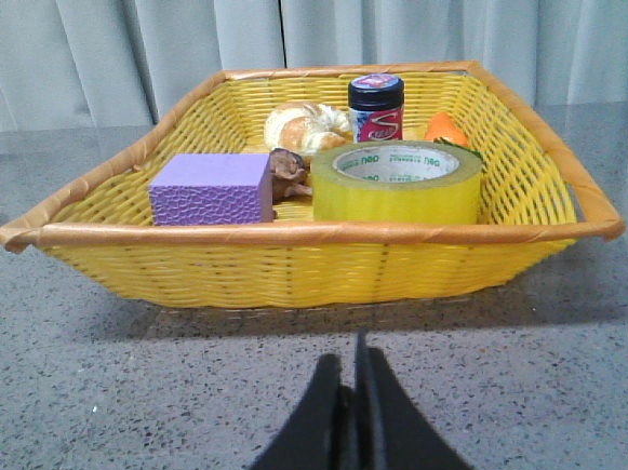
> From the wrist camera, does the yellow basket seen at [325, 265] show up left or right of the gripper?
From what I can see, left.
> Is the purple sponge seen at [211, 187] further left than the gripper is?
yep
> how far ahead along the gripper direction is the yellow basket seen at [325, 265]
Use mm. No need to be exact.
Close to 144 millimetres.
> The purple sponge seen at [211, 187] — depth (mm)? No need to be exact.
Estimated at 292 millimetres.
